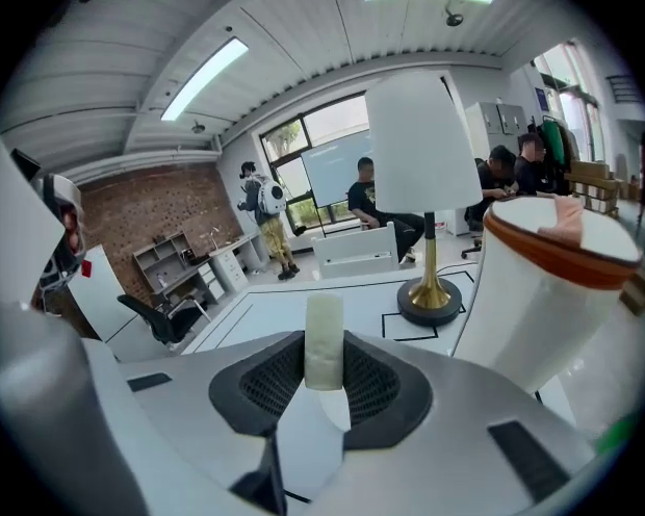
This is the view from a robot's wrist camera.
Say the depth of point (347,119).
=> 212 cm
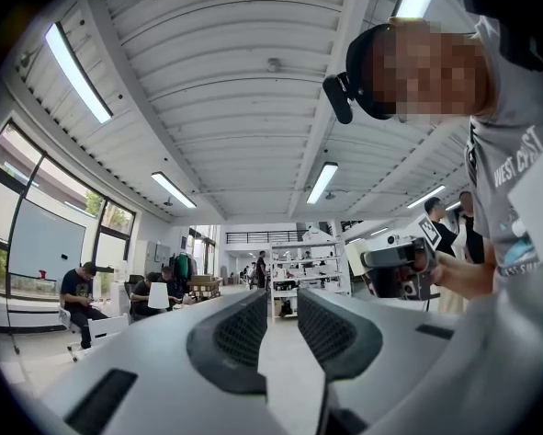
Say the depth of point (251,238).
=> 527 cm
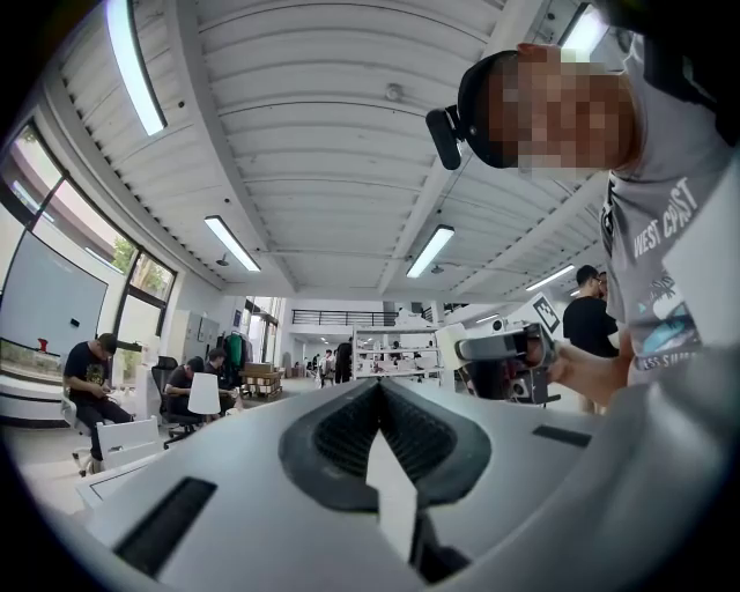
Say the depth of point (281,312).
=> 488 cm
